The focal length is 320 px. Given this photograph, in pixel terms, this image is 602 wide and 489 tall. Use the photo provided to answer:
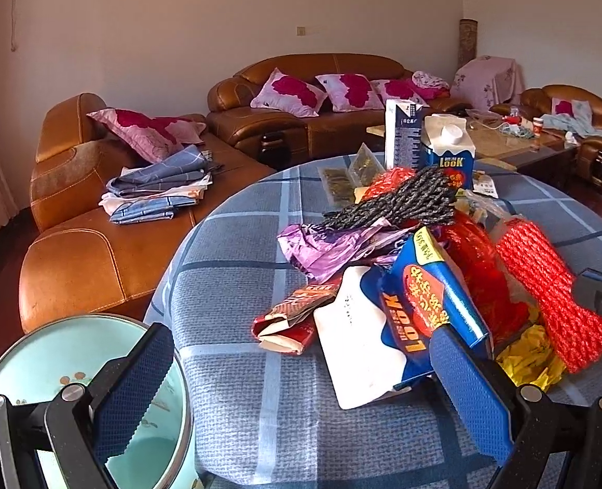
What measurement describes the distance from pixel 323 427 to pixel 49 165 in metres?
1.362

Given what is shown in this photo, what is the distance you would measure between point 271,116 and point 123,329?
1793mm

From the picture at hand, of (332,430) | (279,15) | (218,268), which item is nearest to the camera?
(332,430)

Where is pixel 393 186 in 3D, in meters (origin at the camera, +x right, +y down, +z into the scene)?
(0.086, -0.053, 0.284)

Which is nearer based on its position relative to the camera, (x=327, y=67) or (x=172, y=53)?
(x=172, y=53)

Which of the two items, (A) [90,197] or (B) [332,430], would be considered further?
(A) [90,197]

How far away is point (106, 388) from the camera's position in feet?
0.226

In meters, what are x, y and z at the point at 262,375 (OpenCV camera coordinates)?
(-0.024, 0.083, 0.191)

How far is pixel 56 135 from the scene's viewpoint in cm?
106.7

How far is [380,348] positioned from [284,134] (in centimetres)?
188.8

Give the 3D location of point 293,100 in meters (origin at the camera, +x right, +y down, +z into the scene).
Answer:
(-0.053, -1.007, 2.084)

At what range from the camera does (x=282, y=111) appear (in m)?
2.055

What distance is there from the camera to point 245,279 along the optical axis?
0.924ft

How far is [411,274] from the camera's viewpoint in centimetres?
15.7

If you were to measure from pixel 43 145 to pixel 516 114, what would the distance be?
264.6 centimetres

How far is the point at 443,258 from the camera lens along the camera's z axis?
0.144 m

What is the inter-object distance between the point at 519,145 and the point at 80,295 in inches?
75.66

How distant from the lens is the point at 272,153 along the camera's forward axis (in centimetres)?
189.4

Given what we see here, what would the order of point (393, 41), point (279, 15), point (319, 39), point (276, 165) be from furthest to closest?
point (393, 41), point (319, 39), point (279, 15), point (276, 165)

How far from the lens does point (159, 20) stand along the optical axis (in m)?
1.895

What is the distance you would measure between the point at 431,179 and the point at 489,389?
195 millimetres

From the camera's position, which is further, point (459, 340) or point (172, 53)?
point (172, 53)

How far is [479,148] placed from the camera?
1.206 metres
